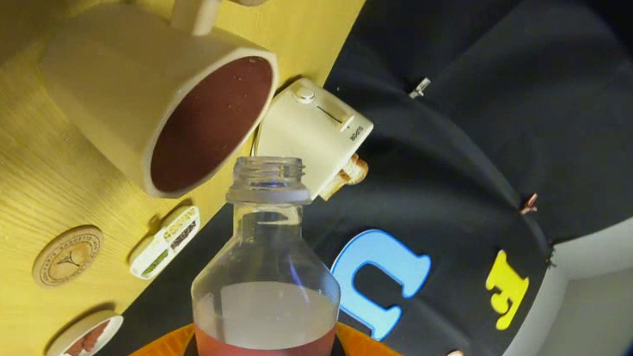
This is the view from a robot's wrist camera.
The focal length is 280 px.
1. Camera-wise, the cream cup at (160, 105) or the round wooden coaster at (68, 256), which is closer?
cream cup
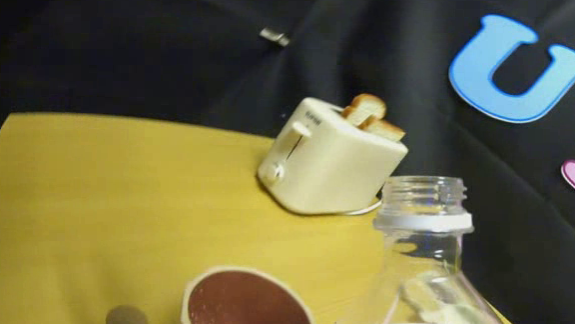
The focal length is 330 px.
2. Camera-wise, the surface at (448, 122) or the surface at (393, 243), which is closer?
surface at (393, 243)
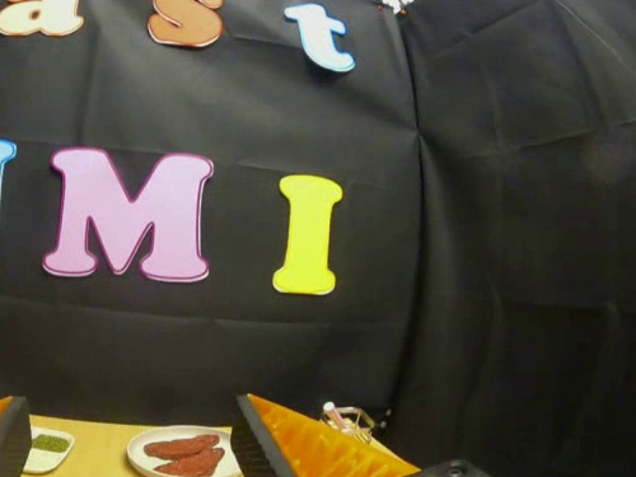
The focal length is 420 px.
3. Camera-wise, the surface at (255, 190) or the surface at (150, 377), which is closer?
surface at (150, 377)
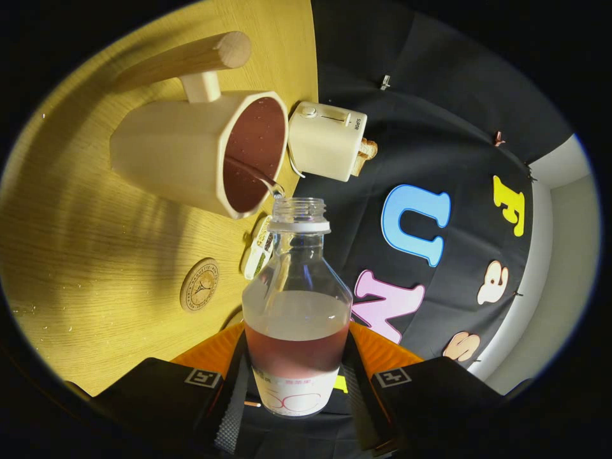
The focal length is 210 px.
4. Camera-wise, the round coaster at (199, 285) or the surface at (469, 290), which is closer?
round coaster at (199, 285)
